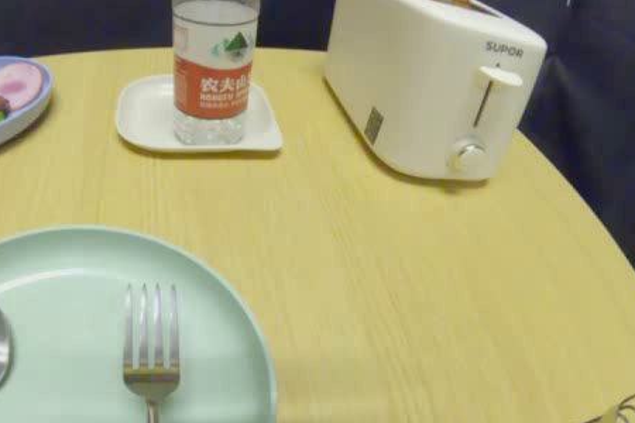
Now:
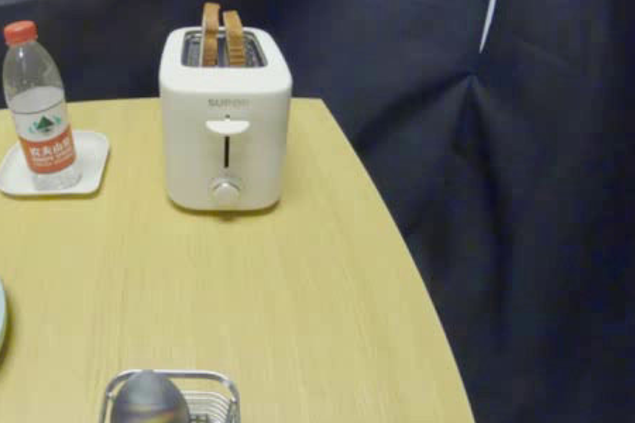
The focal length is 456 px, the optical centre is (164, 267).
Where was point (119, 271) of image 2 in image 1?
[371, 259]
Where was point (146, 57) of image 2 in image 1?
hidden
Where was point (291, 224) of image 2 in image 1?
[512, 203]
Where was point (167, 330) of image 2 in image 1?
[468, 338]
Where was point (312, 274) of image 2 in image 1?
[553, 257]
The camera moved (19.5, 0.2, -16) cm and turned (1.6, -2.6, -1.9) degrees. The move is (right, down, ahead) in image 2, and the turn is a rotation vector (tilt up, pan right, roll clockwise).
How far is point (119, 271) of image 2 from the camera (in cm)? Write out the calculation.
Same point in image 1: (371, 259)
Lens distortion: too large to triangulate
Estimated depth ~ 43.8 cm
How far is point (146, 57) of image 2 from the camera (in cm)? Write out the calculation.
Same point in image 1: hidden, so can't triangulate
Estimated depth ~ 73.2 cm
